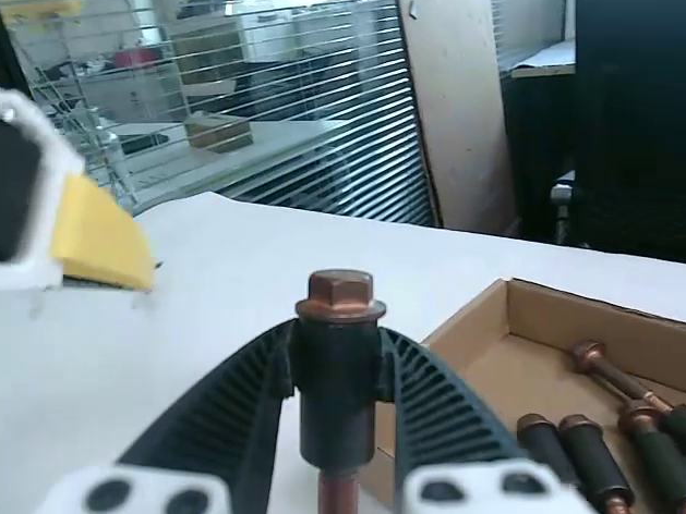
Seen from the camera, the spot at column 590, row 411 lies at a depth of 272 millimetres.
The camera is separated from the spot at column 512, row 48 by 1684 millimetres.
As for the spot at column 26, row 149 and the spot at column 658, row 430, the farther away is the spot at column 658, row 430.
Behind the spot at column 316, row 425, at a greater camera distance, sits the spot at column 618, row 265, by 283 millimetres.
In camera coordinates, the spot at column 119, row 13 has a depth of 896 millimetres.
